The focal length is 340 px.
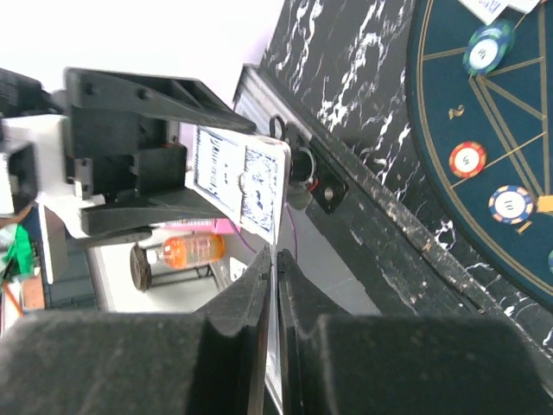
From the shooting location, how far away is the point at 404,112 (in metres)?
0.463

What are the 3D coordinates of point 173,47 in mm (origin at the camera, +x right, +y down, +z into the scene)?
(-208, -326, 673)

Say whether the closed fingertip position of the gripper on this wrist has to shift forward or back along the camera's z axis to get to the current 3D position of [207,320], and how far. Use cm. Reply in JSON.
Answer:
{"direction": "back", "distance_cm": 11.4}

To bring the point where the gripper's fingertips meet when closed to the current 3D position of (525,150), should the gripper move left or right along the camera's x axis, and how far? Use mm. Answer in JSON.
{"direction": "right", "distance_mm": 261}

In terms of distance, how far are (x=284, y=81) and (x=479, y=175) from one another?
419 millimetres

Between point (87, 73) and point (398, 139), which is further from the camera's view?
point (398, 139)

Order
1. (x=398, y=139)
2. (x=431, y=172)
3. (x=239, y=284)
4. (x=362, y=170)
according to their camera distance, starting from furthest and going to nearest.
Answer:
1. (x=362, y=170)
2. (x=398, y=139)
3. (x=431, y=172)
4. (x=239, y=284)

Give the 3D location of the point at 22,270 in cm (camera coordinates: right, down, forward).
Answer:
(-169.2, 39.3, 222.2)

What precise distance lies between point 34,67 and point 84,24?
0.117 meters

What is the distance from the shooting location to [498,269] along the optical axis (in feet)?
1.262

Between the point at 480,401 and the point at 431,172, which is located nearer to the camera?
the point at 480,401

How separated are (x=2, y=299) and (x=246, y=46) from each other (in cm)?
232.5

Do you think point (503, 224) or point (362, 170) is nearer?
point (503, 224)

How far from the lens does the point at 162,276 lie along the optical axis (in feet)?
8.101

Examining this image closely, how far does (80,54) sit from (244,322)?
2.320 ft

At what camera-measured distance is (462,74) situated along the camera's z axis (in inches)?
15.46

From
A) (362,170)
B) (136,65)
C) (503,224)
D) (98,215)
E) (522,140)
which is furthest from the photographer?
(136,65)

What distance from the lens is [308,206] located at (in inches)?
25.68

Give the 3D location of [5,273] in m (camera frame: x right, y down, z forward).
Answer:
(-1.788, 0.413, 2.206)

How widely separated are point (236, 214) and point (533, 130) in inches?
12.52

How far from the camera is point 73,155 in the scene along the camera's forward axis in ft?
0.780

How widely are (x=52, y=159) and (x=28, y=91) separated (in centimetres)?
7.3

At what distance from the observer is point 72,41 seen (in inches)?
23.00

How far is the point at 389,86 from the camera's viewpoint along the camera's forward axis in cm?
48.0

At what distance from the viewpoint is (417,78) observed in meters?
0.439

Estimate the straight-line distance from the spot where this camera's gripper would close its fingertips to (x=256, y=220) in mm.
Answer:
86

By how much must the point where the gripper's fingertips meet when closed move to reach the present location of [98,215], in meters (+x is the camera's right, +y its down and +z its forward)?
(-0.131, -0.016, 0.102)
